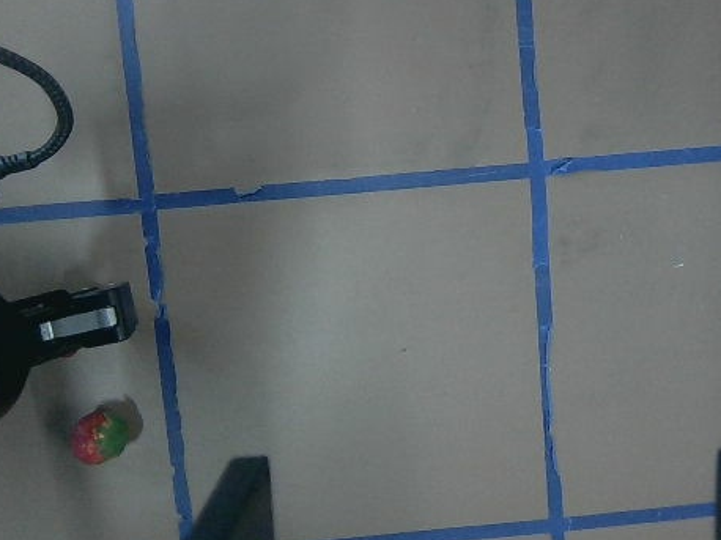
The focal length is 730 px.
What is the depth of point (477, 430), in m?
0.476
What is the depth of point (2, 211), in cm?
45.0
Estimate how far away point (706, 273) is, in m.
0.471
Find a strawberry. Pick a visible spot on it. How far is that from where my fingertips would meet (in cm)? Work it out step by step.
Where the fingertips would meet: at (489, 470), depth ~ 16.0 cm
Strawberry: at (101, 436), depth ~ 44.2 cm
Forward = object depth - fingertip depth = 44.2 - 16.0 = 28.2 cm
Right of the fingertips ~ -21.3 cm
Down from the fingertips ~ 8.1 cm
Distance = sqrt(forward**2 + right**2 + down**2) = sqrt(28.2**2 + (-21.3)**2 + 8.1**2) = 36.3 cm
